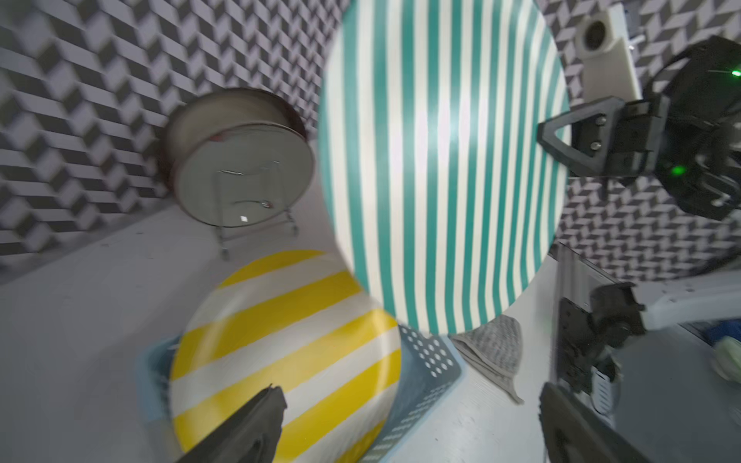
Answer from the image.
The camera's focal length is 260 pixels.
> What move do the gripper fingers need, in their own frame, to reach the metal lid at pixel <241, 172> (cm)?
Left: 20.7 cm, then up: 0.6 cm, then forward: 30.9 cm.
